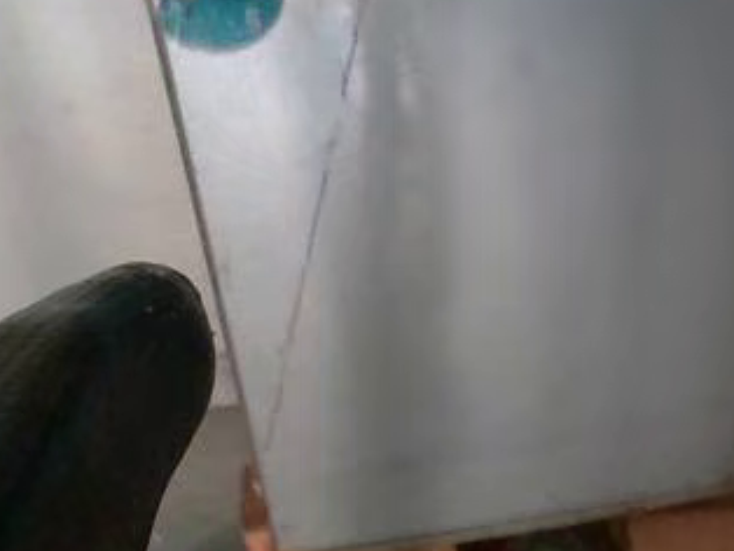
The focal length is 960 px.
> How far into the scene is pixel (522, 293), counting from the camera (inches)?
about 26.5 in
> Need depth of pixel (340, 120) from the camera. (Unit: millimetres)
about 591 mm
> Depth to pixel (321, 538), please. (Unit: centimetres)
about 78.9 cm
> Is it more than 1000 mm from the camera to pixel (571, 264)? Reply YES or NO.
NO
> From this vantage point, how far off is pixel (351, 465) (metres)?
about 0.749 m
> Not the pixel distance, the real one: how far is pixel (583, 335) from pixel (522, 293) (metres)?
about 0.066 m
